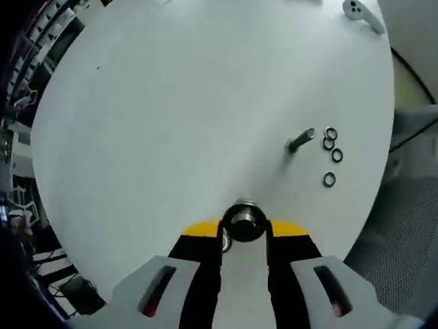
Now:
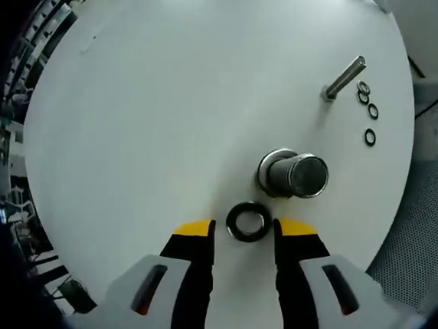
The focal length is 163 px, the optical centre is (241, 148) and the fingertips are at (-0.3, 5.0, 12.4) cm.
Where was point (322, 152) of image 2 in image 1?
[281, 195]
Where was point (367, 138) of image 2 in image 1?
[326, 181]
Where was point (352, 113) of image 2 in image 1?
[314, 160]
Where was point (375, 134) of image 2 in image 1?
[335, 176]
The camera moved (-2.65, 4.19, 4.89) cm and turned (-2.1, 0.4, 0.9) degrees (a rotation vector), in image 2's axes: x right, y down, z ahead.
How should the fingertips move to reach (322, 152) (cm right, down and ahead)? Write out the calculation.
In image 1: (281, 195)
Lens distortion: too large to triangulate
Depth by eye ≈ 13.0 cm
Right of the camera ≈ 7.1 cm
Down from the camera ≈ 0.4 cm
From the fingertips = (right, down, depth) - fingertips = (7.1, 0.4, 13.0) - (-0.3, 5.0, 12.4) = (7.4, -4.6, 0.6) cm
Would the fingertips close on that exact spot? no
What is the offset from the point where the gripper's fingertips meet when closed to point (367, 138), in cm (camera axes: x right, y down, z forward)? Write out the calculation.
In image 1: (326, 181)
Lens distortion: too large to triangulate
Depth by eye ≈ 13.1 cm
Right of the camera ≈ 12.9 cm
Down from the camera ≈ -1.1 cm
From the fingertips = (right, down, depth) - fingertips = (12.9, -1.1, 13.1) - (-0.3, 5.0, 12.4) = (13.2, -6.1, 0.7) cm
Would the fingertips close on that exact spot? no
